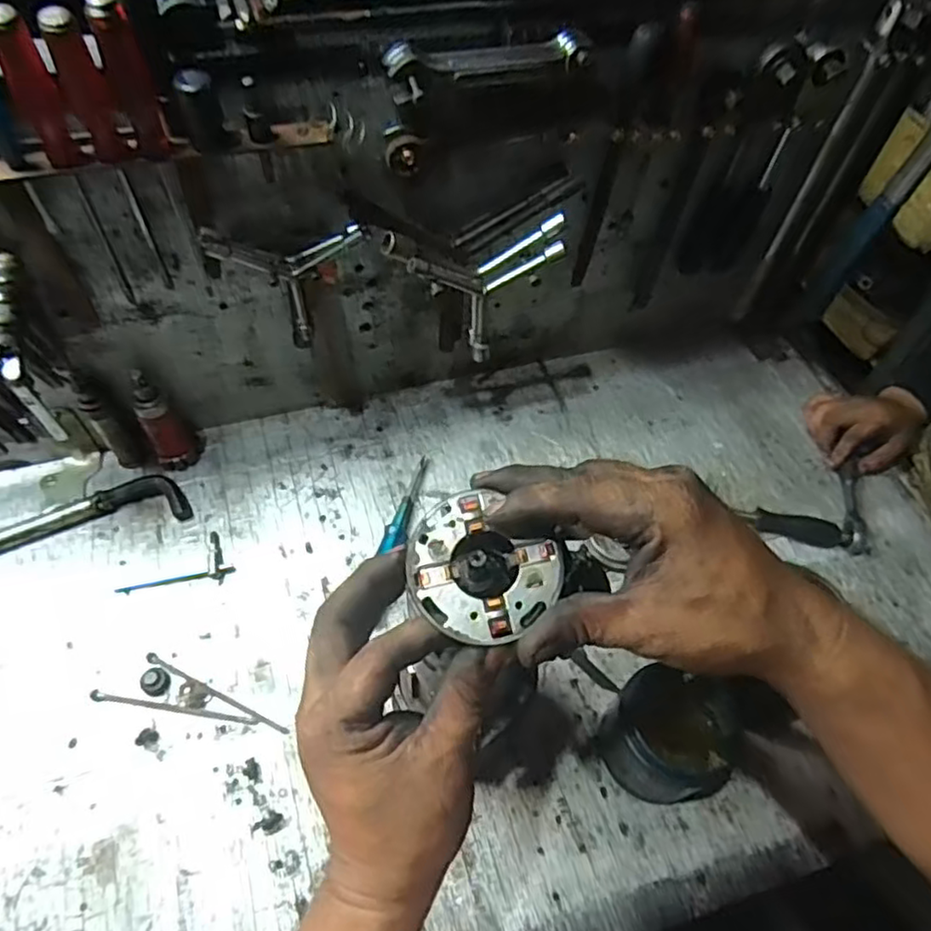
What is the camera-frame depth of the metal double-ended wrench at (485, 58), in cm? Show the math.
Edges: (381, 63), (589, 50)
True size across the line of sight: about 15.3 cm
Size in pixels = sqrt((589 - 381)^2 + (63 - 50)^2) = 208 px
Focal length: about 670 px
Distance = focal length * true size / size in pixels = 670 * 15.3 / 208 = 49.3 cm
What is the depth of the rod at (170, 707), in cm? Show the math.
Edges: (90, 695), (255, 723)
True size across the line of sight: about 14.6 cm
Size in pixels = sqrt((255 - 90)^2 + (723 - 695)^2) = 167 px
Distance = focal length * true size / size in pixels = 670 * 14.6 / 167 = 58.6 cm
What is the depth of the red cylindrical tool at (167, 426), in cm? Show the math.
Edges: (135, 369), (185, 469)
True size across the line of sight: about 11.5 cm
Size in pixels = sqrt((185 - 135)^2 + (469 - 369)^2) = 112 px
Distance = focal length * true size / size in pixels = 670 * 11.5 / 112 = 68.8 cm
